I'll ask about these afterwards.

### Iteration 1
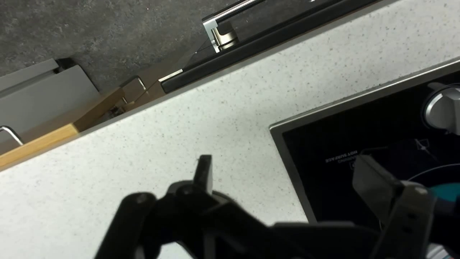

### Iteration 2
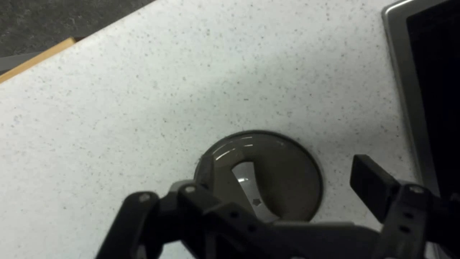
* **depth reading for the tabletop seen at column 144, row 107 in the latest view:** 21.7 centimetres.
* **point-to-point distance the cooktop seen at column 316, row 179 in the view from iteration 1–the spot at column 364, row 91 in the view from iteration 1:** 11.1 centimetres.
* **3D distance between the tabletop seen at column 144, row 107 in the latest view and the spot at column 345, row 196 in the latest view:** 18.9 centimetres.
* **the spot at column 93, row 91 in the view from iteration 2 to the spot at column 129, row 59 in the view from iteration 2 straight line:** 4.3 centimetres.
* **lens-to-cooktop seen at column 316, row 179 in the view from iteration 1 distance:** 30.5 centimetres.
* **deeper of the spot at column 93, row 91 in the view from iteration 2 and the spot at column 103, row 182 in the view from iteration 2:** The spot at column 103, row 182 in the view from iteration 2.
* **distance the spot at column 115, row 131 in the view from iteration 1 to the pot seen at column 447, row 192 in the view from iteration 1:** 36.2 centimetres.
